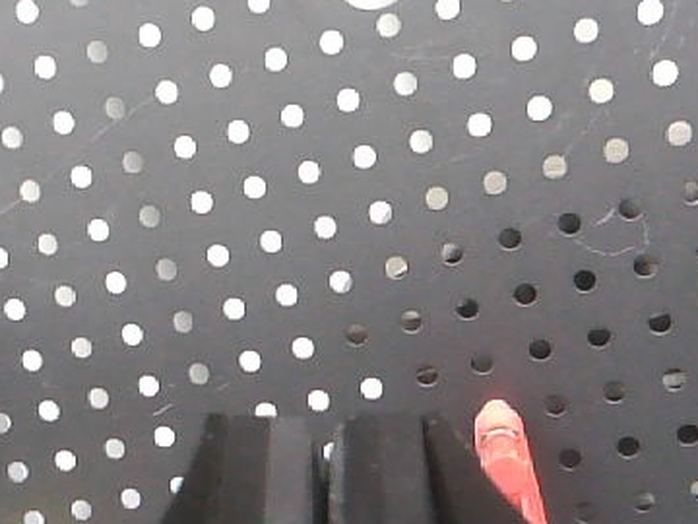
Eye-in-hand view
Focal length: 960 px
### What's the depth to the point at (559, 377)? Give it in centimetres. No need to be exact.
I'd say 27 centimetres.

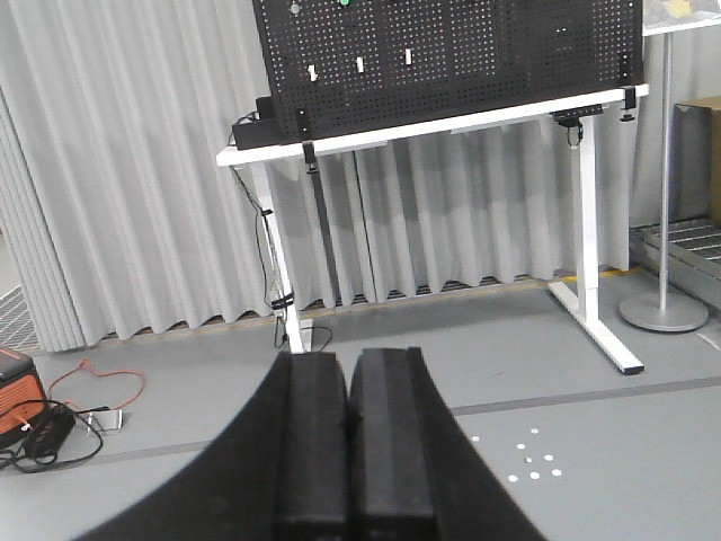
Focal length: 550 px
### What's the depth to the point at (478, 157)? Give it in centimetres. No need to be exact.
I'd say 224 centimetres.

